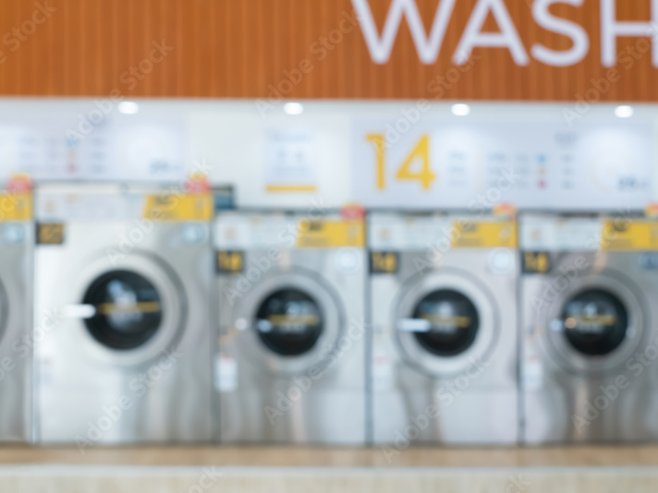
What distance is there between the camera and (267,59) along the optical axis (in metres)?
4.40

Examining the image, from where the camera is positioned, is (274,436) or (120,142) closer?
(274,436)

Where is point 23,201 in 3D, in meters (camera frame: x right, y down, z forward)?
(-1.65, -0.24, 4.27)

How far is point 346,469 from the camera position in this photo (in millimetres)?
3712

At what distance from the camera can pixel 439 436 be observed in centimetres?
414

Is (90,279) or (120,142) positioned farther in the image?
(120,142)

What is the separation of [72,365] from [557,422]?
103 inches

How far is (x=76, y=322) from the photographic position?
421cm

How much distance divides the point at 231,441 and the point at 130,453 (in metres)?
0.52

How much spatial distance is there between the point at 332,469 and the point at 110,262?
1.62 meters

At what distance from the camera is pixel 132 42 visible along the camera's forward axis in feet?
14.4

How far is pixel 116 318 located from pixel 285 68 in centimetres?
167

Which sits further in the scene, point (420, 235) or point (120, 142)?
point (120, 142)

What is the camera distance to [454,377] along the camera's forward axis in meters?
4.13

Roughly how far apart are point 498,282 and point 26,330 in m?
2.57

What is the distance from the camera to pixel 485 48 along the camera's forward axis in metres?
4.37

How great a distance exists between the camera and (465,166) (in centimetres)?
500

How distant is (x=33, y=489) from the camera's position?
377cm

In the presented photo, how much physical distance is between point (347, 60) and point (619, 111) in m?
1.78

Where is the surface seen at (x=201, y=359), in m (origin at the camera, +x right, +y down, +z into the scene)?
(-0.69, 0.61, 4.19)

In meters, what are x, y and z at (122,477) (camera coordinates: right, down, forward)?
(-0.99, 1.11, 3.76)
